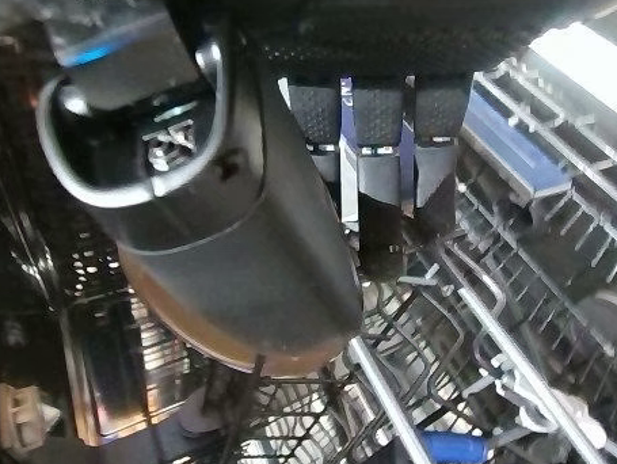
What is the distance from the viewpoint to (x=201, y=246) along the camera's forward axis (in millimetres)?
65

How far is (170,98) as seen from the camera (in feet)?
0.189

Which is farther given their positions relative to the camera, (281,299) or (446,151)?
(446,151)

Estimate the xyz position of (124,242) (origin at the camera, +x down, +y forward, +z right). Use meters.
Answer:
(0.001, 0.065, -0.028)

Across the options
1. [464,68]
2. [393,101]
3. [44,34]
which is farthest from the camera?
[393,101]

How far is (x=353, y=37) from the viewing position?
65mm

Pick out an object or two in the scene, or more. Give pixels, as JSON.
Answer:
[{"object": "wire rack", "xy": [552, 343]}]

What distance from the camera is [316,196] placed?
77 millimetres

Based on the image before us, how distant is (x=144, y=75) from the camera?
0.055 metres

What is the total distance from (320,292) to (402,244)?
0.184 ft

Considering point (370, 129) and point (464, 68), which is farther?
point (370, 129)

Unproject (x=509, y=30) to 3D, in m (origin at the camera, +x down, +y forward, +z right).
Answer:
(-0.031, 0.061, 0.031)

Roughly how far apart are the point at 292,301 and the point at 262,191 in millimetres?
27

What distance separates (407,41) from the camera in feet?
0.214

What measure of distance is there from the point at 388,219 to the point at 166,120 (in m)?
0.084

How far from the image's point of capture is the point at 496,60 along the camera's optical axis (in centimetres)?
7.2

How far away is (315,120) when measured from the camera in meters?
0.120
